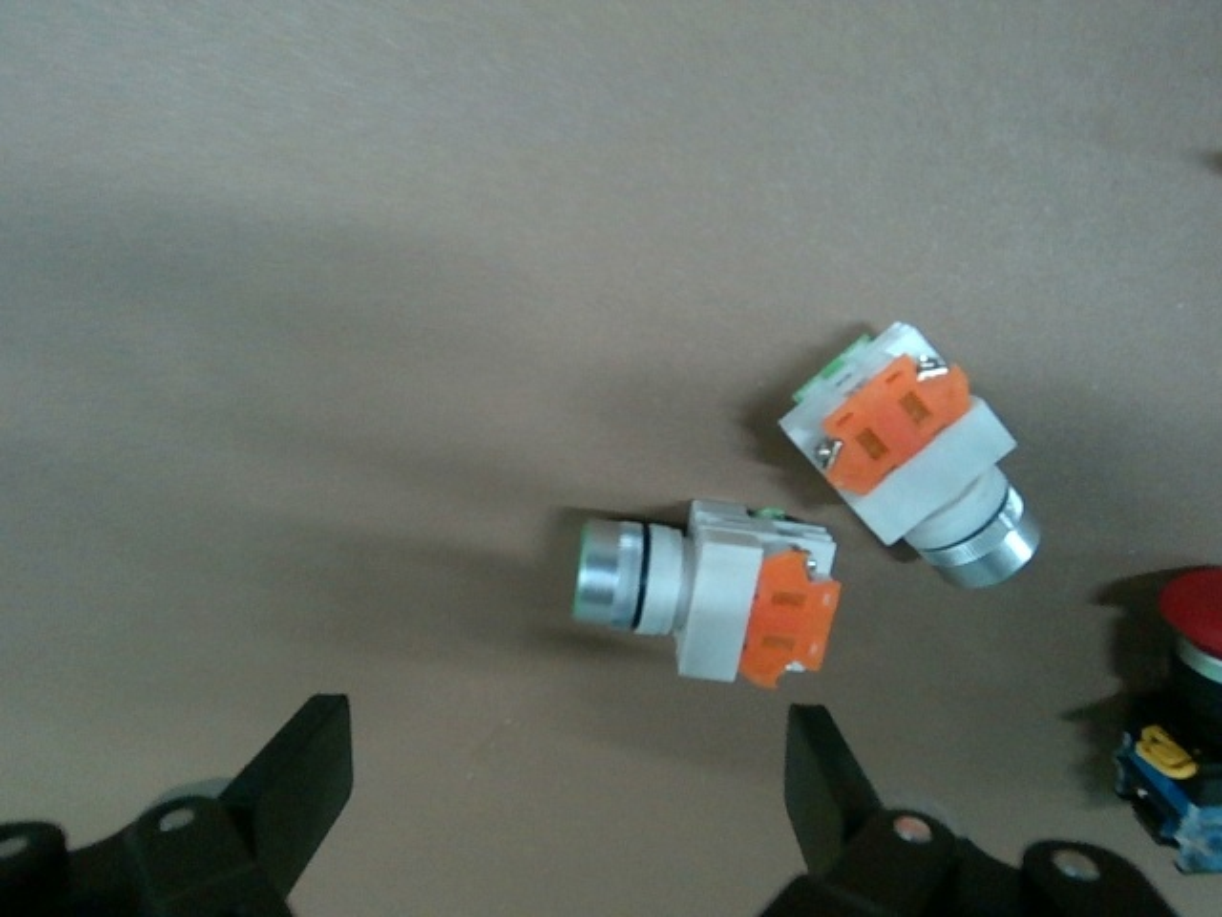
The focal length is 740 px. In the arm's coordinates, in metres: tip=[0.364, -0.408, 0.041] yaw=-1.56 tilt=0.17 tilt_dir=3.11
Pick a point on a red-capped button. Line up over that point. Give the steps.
Red-capped button: pixel (1190, 602)
Where the gripper would land: (581, 640)
Gap right in the picture ≈ 0.163 m
Gap up in the picture ≈ 0.014 m
Picture right, in the arm's axes = (cos(yaw), sin(yaw)) = (cos(-1.56), sin(-1.56)) = (0.011, -1.000)
Picture up, in the arm's axes = (-sin(yaw), cos(yaw)) = (1.000, 0.011)
Move = gap right × picture right + gap up × picture up = 0.163 × (0.011, -1.000) + 0.014 × (1.000, 0.011) = (0.016, -0.163) m
Target = tip + move = (0.364, -0.408) + (0.016, -0.163) = (0.380, -0.571) m
Length of the move = √(0.016² + (-0.163)²) = 0.164 m
Lined up already (within 0.02 m)? 0.164 ≥ 0.02, so no
